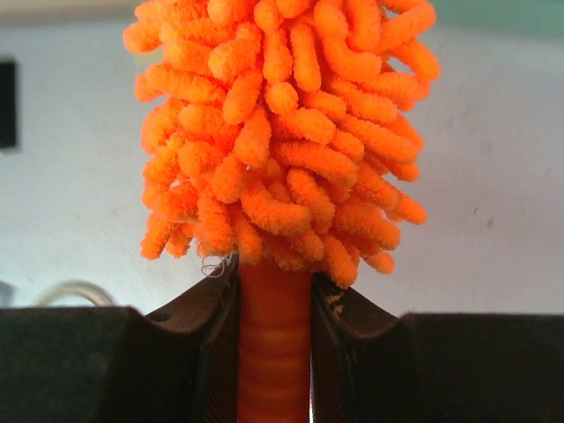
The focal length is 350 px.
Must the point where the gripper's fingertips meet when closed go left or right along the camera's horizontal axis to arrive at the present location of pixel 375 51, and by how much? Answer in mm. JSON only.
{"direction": "right", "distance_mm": 28}

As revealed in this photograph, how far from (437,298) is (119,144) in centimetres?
33.9

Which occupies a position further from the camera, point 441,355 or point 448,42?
point 448,42

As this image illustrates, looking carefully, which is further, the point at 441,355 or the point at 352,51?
the point at 352,51

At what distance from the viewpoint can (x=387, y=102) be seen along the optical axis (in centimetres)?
9.7

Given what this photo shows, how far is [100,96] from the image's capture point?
1.185ft

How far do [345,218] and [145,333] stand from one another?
68 millimetres

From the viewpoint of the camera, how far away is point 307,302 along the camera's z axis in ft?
0.35

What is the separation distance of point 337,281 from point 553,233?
12.17 inches

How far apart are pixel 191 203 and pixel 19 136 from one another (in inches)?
14.74

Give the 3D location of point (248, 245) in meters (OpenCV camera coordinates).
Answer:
(-0.009, 0.008, 0.093)

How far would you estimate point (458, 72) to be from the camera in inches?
13.21

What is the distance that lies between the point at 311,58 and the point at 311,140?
0.067ft

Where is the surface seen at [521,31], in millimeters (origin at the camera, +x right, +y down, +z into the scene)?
(226, -173, 326)

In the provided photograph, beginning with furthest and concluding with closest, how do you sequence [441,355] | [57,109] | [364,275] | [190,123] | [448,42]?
[57,109] → [448,42] → [364,275] → [190,123] → [441,355]

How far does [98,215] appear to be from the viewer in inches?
13.53

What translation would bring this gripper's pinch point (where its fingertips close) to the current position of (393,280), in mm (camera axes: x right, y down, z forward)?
(103, 42, 164)

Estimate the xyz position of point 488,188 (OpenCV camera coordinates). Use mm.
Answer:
(191, -25, 318)

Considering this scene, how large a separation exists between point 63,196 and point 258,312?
328mm

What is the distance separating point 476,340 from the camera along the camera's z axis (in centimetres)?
3.3

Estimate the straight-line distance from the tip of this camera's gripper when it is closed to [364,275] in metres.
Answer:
0.19

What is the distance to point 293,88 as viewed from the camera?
89 mm

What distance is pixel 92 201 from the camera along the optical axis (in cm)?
34.6

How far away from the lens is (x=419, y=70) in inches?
4.03

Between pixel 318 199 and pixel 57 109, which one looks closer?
pixel 318 199

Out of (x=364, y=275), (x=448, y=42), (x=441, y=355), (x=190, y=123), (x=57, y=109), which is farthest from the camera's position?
(x=57, y=109)

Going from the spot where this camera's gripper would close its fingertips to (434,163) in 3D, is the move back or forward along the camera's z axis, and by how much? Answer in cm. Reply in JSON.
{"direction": "forward", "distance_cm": 17.6}
